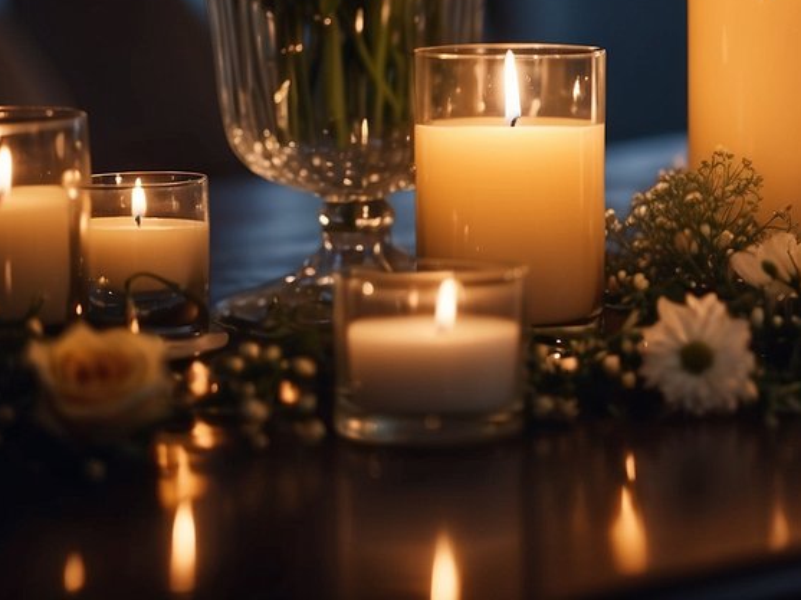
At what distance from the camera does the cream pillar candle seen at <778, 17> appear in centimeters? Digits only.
127

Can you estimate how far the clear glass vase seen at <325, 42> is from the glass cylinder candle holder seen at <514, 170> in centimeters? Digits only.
16

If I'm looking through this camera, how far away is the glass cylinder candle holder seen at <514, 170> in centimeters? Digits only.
119

